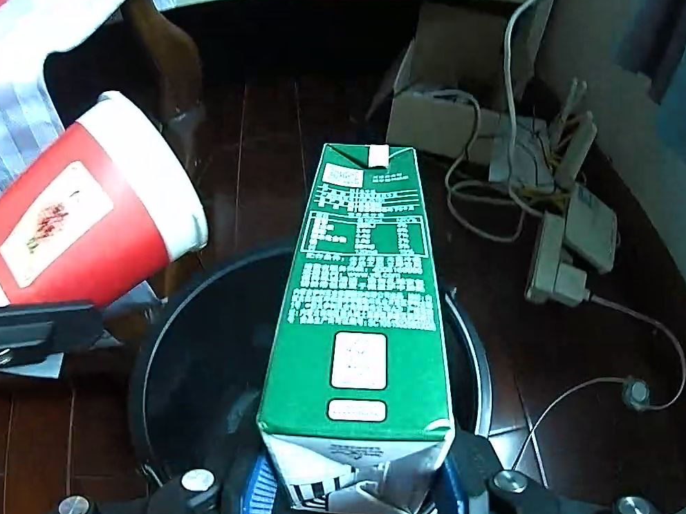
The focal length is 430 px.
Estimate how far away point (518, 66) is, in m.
0.666
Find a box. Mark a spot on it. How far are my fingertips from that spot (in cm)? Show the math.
Where the fingertips would meet: at (354, 408), depth ≈ 12.9 cm
Box: at (355, 419), depth ≈ 7.7 cm
Forward = object depth - fingertip depth = 7.7 - 12.9 = -5.2 cm
Right of the fingertips ≈ 0.0 cm
Down from the fingertips ≈ -1.2 cm
Straight-line distance = √(forward² + right² + down²) = √((-5.2)² + 0.0² + (-1.2)²) = 5.3 cm
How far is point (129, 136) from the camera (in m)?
0.119
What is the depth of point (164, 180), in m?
0.125
